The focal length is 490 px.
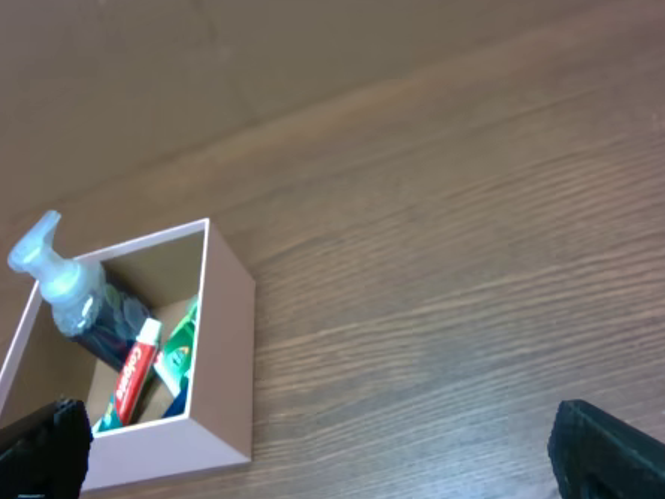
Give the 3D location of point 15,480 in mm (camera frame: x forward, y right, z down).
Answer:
(73, -49, 36)

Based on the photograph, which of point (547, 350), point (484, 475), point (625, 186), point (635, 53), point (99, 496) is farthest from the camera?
point (635, 53)

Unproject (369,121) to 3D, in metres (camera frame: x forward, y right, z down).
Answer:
(0.628, 0.048, -0.165)

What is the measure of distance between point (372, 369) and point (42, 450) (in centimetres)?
34.8

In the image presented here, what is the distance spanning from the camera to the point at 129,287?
1.623ft

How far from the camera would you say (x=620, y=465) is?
75 mm

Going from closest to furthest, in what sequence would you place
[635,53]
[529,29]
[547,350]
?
[547,350] < [635,53] < [529,29]

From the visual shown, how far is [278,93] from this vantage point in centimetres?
67.6

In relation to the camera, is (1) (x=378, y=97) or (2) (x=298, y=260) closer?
(2) (x=298, y=260)

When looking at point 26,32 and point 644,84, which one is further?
point 26,32

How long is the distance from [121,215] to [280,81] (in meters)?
0.289

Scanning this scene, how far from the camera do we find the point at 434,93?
62.4cm

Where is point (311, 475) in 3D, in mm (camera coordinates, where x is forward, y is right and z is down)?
(369, -16, 173)

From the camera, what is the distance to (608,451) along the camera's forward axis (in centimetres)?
7.7

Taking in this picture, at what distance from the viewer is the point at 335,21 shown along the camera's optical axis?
24.19 inches

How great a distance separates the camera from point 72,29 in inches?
22.42

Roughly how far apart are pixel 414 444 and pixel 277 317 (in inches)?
7.04

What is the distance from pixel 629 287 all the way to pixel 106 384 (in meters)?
0.487

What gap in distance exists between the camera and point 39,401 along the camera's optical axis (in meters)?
0.417

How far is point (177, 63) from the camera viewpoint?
62.1 centimetres

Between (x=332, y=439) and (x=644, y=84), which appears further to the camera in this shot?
(x=644, y=84)

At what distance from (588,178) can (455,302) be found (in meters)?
0.182

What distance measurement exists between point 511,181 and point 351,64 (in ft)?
0.956
